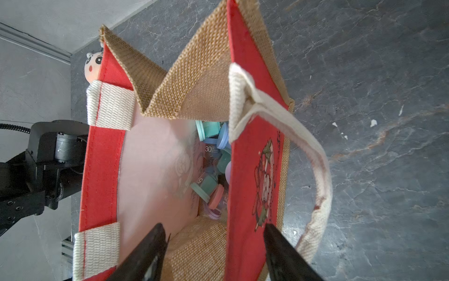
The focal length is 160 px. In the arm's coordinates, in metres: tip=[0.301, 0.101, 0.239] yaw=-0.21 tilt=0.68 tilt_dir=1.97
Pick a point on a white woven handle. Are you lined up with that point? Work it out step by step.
White woven handle: pixel (251, 102)
Where the gripper would land if lowered vertically: (269, 178)
Offset right in the picture ≈ 0.025 m, ignoring height (the point only appears left of the landing spot because of the viewpoint)
Offset up in the picture ≈ 0.064 m
Picture right, in the arm's axes = (cos(yaw), sin(yaw)) = (cos(-0.21), sin(-0.21)) = (0.978, -0.208)
Picture up, in the arm's axes = (-sin(yaw), cos(yaw)) = (0.208, 0.978)
Move = offset right × picture right + offset up × picture up = 0.025 × (0.978, -0.208) + 0.064 × (0.208, 0.978) = (0.038, 0.057) m
Goal = tip + move = (0.301, 0.101) + (0.038, 0.057) = (0.339, 0.158) m
Distance to move = √(0.038² + 0.057²) = 0.069 m
Lined up (within 0.02 m)? 0.069 ≥ 0.02, so no
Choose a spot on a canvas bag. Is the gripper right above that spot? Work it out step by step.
Canvas bag: pixel (167, 98)
Where the gripper would land if lowered vertically: (269, 178)
Offset right in the picture ≈ -0.039 m
Offset up in the picture ≈ 0.080 m
Picture right, in the arm's axes = (cos(yaw), sin(yaw)) = (cos(-0.21), sin(-0.21)) = (0.978, -0.208)
Picture up, in the arm's axes = (-sin(yaw), cos(yaw)) = (0.208, 0.978)
Move = offset right × picture right + offset up × picture up = -0.039 × (0.978, -0.208) + 0.080 × (0.208, 0.978) = (-0.022, 0.086) m
Goal = tip + move = (0.301, 0.101) + (-0.022, 0.086) = (0.279, 0.187) m
Distance to move = √((-0.022)² + 0.086²) = 0.089 m
Lined up (within 0.02 m)? 0.089 ≥ 0.02, so no
